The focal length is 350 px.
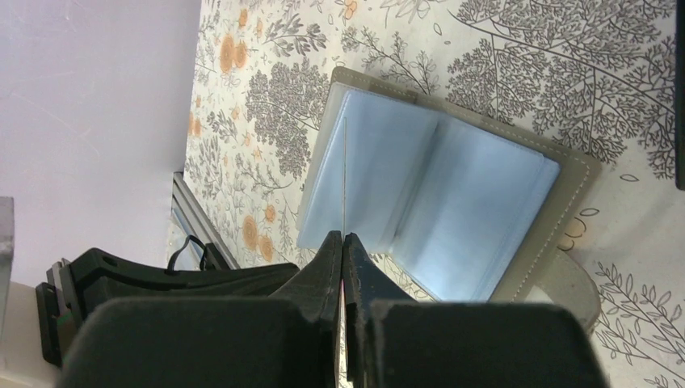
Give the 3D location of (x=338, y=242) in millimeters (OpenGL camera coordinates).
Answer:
(-3, -16, -129)

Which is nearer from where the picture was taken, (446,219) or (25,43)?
(446,219)

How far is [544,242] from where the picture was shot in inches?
6.30

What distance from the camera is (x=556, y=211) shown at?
156mm

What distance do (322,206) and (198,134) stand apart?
390 mm

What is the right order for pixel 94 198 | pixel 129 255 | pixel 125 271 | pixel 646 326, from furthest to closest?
1. pixel 129 255
2. pixel 94 198
3. pixel 125 271
4. pixel 646 326

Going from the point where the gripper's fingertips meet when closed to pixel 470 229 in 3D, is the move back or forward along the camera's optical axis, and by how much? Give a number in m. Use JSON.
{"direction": "forward", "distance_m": 0.036}

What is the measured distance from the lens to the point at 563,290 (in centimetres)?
15.5

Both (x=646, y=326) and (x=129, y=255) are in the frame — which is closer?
(x=646, y=326)

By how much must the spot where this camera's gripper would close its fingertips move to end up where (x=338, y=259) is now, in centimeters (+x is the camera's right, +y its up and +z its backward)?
(-0.2, -0.1, 4.0)

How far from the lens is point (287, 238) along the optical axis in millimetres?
337

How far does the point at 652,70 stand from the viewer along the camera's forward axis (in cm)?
12.9

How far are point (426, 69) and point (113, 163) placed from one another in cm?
55.5

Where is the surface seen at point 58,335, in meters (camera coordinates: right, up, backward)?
(-0.114, -0.055, -0.137)

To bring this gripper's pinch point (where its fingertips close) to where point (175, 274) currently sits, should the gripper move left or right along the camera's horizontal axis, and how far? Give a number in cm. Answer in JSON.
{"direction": "left", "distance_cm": 9.2}

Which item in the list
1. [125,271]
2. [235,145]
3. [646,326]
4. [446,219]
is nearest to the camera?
[646,326]

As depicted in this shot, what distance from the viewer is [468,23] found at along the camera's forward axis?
0.183 m

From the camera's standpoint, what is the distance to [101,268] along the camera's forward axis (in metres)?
0.156

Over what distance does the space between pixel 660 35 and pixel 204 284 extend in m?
0.230

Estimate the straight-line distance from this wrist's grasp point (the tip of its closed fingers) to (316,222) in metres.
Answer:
0.057

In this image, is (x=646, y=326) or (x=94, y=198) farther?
(x=94, y=198)

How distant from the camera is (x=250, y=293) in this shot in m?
0.200

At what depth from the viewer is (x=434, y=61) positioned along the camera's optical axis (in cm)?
20.1

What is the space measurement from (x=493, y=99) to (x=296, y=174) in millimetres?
188

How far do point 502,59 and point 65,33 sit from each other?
0.546 m

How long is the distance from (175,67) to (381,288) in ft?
1.911

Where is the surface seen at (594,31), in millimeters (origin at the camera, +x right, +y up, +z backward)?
(102, 68, -142)
